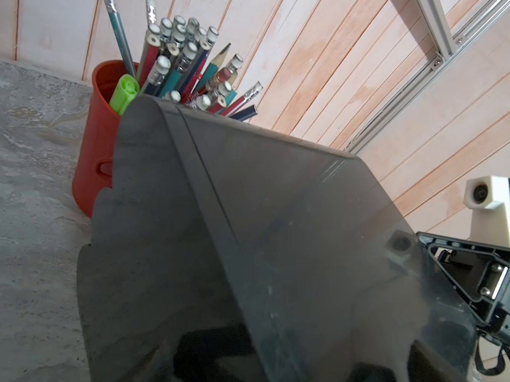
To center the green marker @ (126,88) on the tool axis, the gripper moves ten centimetres left and eight centimetres up.
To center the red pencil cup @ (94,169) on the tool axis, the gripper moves sixteen centimetres left and two centimetres up.
